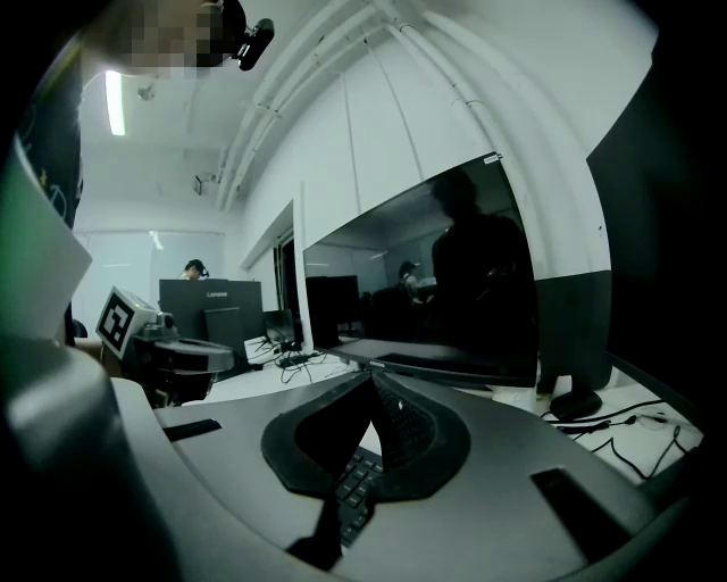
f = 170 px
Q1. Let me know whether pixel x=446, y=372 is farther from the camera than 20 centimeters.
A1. Yes.

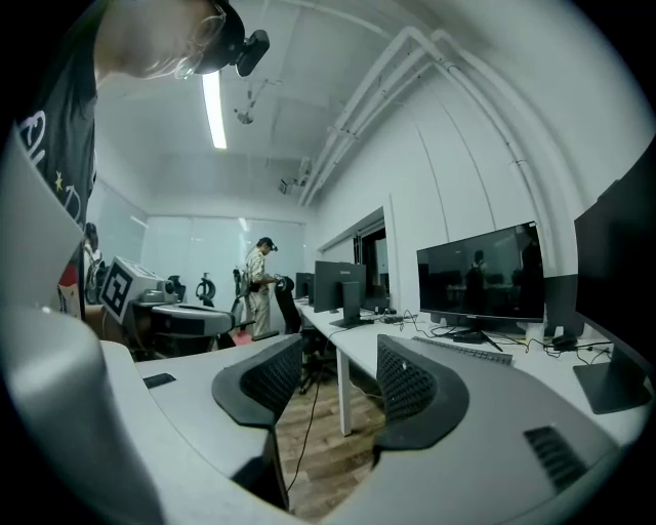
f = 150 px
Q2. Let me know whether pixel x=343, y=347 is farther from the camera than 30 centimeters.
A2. Yes.

